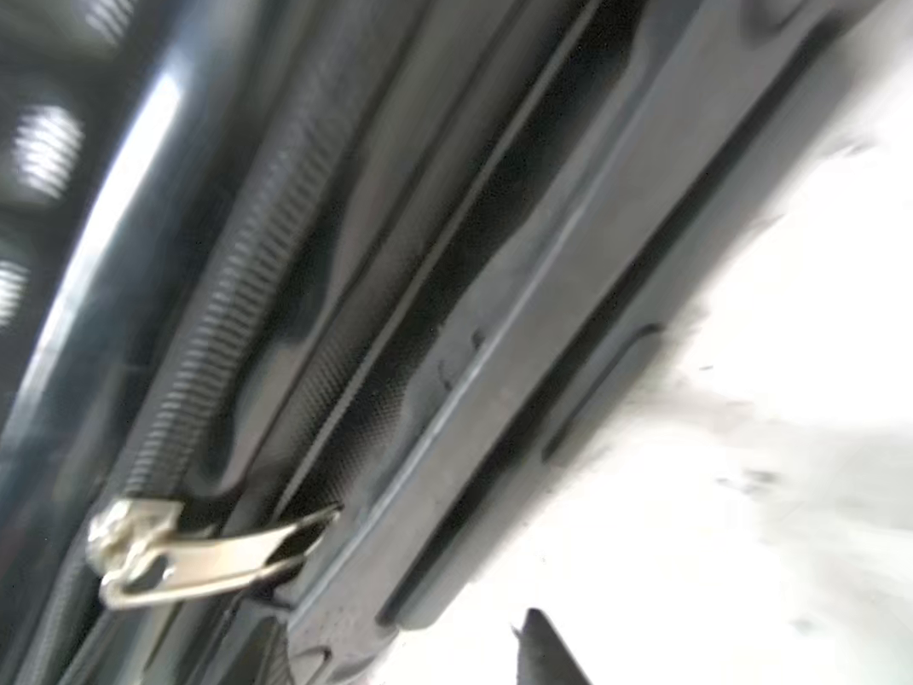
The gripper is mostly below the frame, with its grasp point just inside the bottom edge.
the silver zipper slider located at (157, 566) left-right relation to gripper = Left
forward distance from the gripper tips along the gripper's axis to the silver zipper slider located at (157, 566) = 0.7 centimetres
